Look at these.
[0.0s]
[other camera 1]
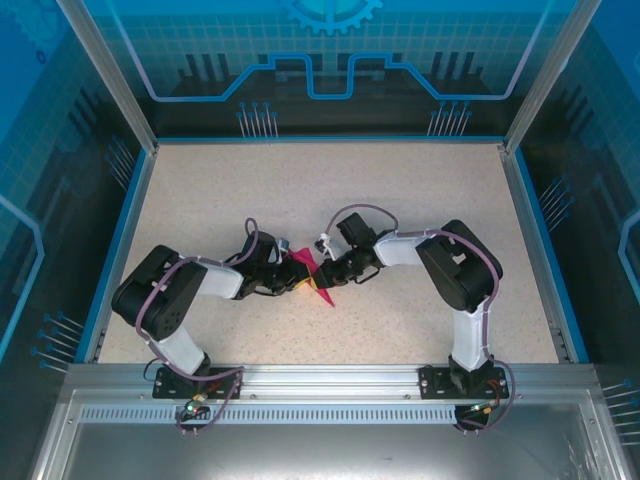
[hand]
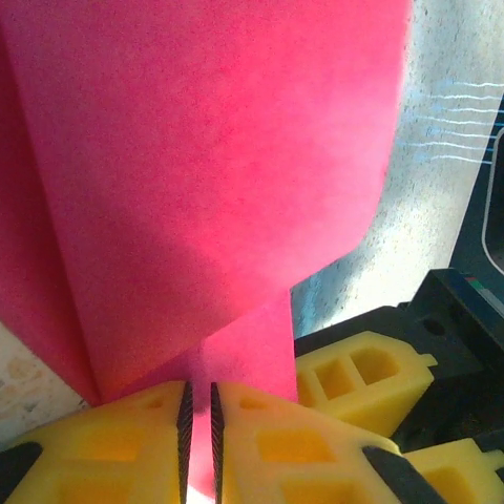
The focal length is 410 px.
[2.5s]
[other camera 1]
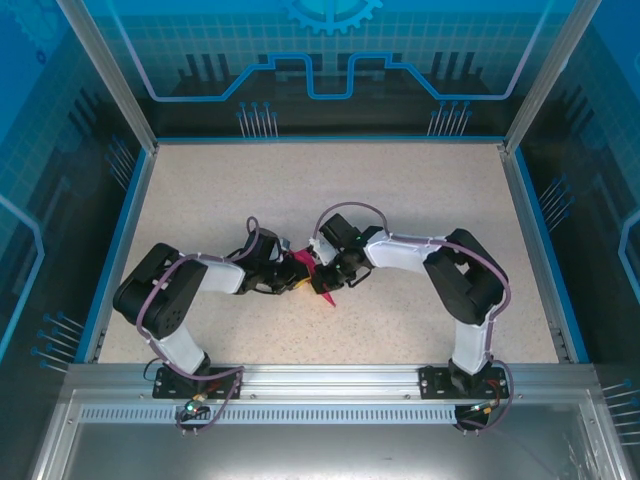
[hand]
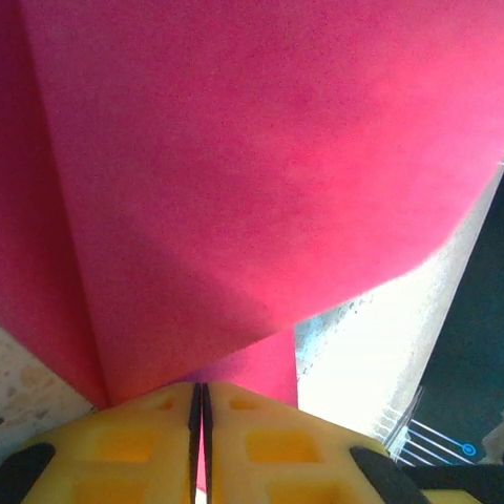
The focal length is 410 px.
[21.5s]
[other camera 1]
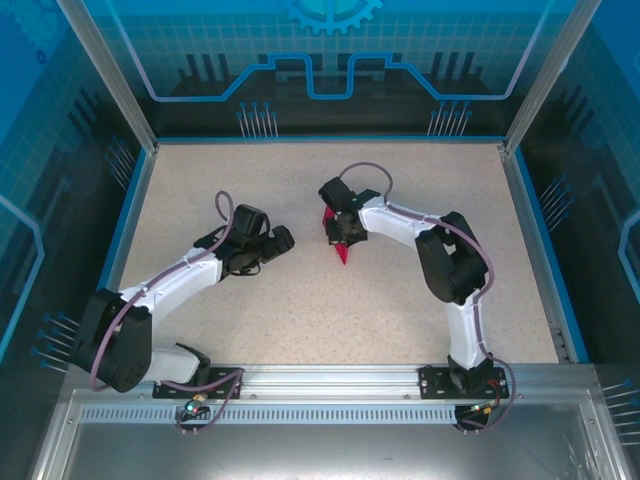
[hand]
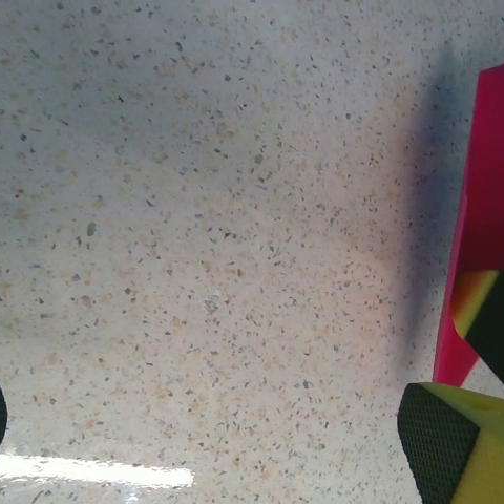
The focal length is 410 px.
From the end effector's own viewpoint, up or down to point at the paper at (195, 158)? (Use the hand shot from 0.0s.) up
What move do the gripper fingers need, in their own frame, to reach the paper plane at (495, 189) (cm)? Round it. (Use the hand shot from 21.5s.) 15 centimetres to the right; 1 centimetre up; 14 centimetres forward
